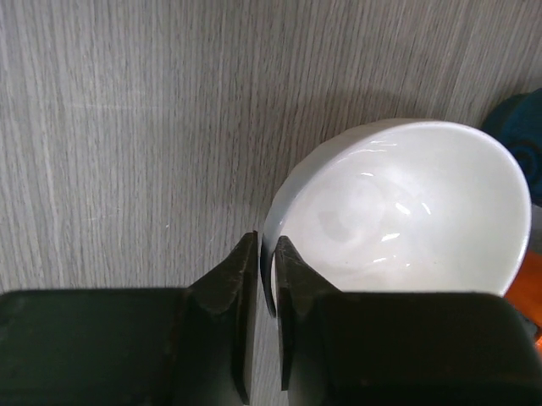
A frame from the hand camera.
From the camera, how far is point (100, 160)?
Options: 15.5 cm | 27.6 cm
15.5 cm
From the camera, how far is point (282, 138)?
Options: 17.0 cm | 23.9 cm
17.0 cm
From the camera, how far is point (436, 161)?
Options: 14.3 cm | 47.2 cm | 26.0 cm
14.3 cm
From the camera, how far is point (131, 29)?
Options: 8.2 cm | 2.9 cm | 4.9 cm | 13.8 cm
13.8 cm
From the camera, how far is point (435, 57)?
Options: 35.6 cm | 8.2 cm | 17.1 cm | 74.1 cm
17.1 cm
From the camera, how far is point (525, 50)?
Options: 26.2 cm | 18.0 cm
18.0 cm
